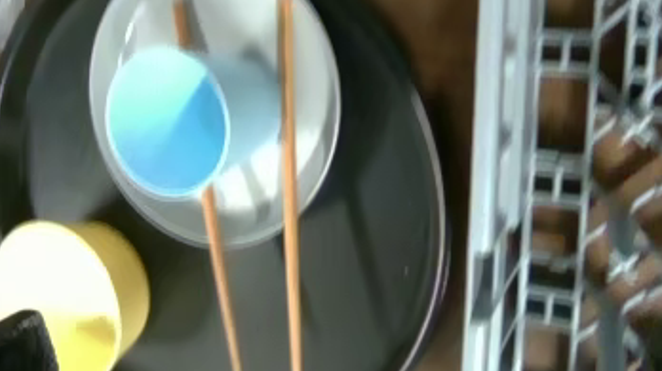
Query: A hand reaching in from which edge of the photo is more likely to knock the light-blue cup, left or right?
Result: Left
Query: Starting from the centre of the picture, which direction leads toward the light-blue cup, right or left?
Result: Left
